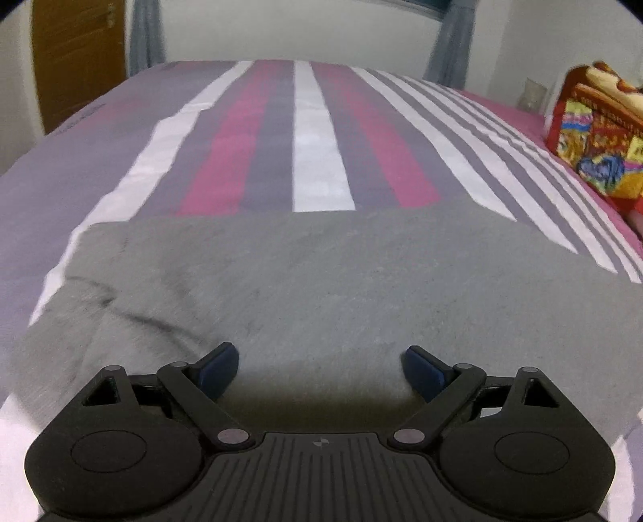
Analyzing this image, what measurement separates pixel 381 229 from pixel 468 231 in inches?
3.28

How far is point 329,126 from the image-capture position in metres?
0.379

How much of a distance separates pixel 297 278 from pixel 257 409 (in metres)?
0.078

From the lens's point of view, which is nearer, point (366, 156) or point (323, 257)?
point (323, 257)

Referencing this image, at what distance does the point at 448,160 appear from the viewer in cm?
36.7

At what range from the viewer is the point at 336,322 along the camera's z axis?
154mm

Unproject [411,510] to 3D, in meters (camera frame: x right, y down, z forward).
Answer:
(0.015, 0.040, 0.039)

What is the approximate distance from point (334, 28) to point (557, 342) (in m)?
1.821

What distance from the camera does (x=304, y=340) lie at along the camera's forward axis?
0.144 metres

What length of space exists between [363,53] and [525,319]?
5.961ft

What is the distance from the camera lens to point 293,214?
0.221m

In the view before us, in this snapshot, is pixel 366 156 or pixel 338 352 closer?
pixel 338 352

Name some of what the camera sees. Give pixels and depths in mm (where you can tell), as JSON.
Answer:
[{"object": "colourful pillow", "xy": [599, 133]}, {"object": "striped bedsheet", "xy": [318, 137], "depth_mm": 348}]

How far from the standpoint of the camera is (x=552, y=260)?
9.65 inches

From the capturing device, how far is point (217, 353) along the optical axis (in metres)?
0.113

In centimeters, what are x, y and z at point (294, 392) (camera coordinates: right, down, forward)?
(-1.4, 5.2, 12.8)

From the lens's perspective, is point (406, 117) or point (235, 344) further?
point (406, 117)

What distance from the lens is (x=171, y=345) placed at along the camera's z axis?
0.127m
